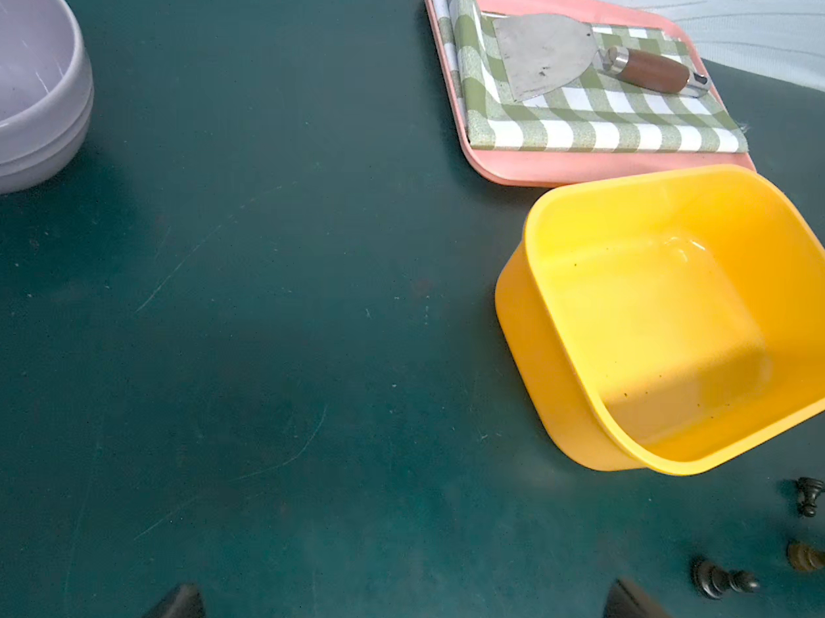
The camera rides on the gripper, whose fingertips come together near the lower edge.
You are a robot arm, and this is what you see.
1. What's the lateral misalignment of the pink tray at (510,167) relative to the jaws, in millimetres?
right 82mm
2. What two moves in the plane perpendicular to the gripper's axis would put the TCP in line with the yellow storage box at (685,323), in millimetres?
right 215mm, then down 35mm
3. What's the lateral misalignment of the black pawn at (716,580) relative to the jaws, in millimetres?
right 185mm
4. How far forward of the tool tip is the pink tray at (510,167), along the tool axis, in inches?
11.7in
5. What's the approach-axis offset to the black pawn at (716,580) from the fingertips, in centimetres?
11.6cm
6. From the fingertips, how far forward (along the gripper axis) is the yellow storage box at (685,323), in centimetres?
25.0cm
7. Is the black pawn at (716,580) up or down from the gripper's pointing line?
down
